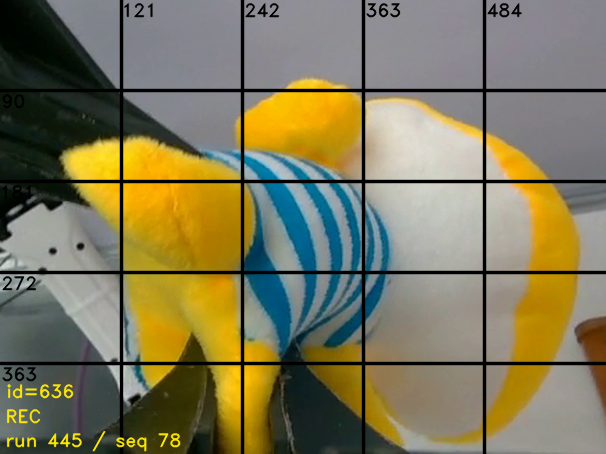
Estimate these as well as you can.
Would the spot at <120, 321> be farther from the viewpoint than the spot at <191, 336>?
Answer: yes
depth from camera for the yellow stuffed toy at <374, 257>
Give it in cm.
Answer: 14.6cm
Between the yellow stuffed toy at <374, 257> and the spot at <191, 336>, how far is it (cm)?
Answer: 5.3cm
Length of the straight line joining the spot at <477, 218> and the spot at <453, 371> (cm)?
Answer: 4.6cm
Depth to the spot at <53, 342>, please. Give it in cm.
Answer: 74.8cm
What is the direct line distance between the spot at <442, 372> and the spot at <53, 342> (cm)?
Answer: 72.0cm
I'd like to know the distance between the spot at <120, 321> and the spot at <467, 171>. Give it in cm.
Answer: 37.5cm
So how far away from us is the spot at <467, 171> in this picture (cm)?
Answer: 16.3cm
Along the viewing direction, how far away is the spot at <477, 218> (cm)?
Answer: 16.0cm
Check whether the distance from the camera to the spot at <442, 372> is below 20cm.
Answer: yes
